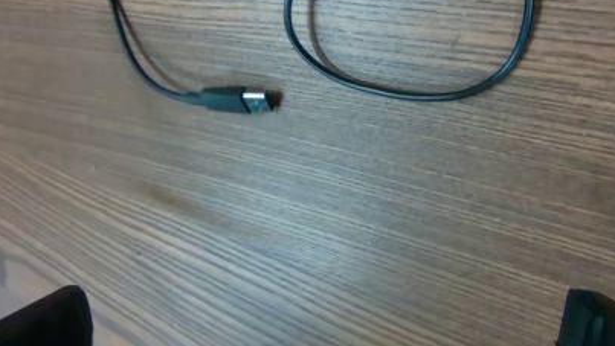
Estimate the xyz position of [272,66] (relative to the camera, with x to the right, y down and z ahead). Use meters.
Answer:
(-0.017, -0.053, 0.241)

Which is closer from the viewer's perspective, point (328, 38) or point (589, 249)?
point (589, 249)

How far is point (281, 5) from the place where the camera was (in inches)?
8.95

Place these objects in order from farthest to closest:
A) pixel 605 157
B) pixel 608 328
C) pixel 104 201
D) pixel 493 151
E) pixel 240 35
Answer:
pixel 104 201, pixel 240 35, pixel 493 151, pixel 605 157, pixel 608 328

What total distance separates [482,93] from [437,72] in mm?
20

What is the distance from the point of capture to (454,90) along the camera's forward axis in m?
0.196

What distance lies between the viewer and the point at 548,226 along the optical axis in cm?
19.2

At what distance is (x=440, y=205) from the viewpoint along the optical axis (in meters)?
0.215

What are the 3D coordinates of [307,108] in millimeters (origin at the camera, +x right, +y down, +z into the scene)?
(0, -31, 238)

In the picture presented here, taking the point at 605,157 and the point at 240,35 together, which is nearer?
the point at 605,157

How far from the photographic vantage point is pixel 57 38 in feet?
1.085

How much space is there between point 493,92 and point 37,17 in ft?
0.997

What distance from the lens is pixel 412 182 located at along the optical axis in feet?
0.718

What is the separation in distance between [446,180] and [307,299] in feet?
0.362

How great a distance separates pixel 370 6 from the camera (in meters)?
0.204

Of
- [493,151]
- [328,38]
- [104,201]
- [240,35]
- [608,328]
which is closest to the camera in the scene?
[608,328]

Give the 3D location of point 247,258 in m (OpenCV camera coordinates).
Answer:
(-0.034, 0.049, 0.293)

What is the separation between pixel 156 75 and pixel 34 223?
0.704ft

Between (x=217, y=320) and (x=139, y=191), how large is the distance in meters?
0.097

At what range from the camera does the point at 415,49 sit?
0.652ft

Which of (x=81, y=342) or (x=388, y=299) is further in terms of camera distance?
(x=388, y=299)

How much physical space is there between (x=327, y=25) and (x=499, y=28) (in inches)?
2.97

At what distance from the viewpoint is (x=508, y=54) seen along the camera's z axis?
0.180 meters
